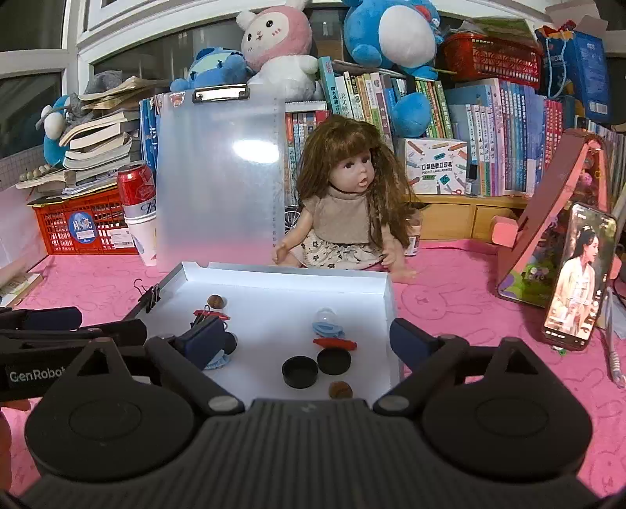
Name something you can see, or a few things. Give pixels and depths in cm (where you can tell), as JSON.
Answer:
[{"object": "red clip", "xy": [335, 343], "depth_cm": 29.0}, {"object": "tray", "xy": [290, 272], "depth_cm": 38.6}, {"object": "phone", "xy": [579, 277]}]

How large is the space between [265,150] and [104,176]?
318 millimetres

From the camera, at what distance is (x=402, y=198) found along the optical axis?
0.42 m

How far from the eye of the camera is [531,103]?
1.318 ft

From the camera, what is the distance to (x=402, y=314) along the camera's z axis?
340 mm

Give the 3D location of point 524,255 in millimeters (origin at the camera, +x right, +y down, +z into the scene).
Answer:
(279, 8, 304)

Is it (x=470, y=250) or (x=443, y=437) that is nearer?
(x=443, y=437)

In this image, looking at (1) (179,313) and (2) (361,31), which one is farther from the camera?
(2) (361,31)

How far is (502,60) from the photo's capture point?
0.38 meters

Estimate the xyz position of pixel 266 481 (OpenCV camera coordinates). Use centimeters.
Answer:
(-0.7, 3.7, 3.5)

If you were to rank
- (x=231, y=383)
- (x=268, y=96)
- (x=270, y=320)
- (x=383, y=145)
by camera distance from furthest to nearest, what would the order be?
(x=268, y=96) → (x=383, y=145) → (x=270, y=320) → (x=231, y=383)

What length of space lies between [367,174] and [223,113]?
10.34 inches

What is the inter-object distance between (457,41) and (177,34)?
669 millimetres

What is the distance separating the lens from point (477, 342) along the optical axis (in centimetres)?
28.0

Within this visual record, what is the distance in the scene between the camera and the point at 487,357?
75 mm

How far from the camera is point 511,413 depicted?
44 mm

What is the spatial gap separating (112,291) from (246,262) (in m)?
0.24

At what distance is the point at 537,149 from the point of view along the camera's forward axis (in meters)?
0.44
